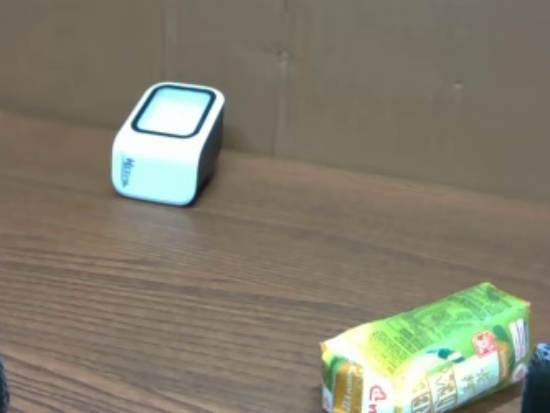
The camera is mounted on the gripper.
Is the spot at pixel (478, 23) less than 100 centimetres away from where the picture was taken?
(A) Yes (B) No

(A)

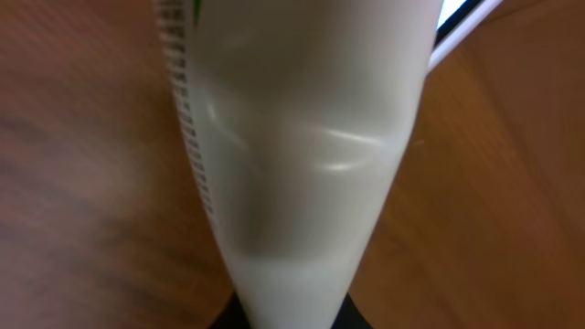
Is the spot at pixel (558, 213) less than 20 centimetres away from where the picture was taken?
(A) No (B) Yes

(A)

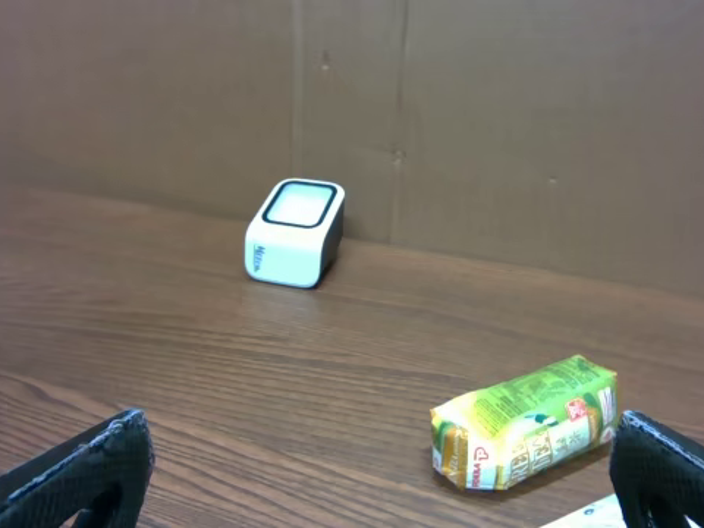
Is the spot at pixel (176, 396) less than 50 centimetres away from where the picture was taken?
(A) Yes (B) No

(A)

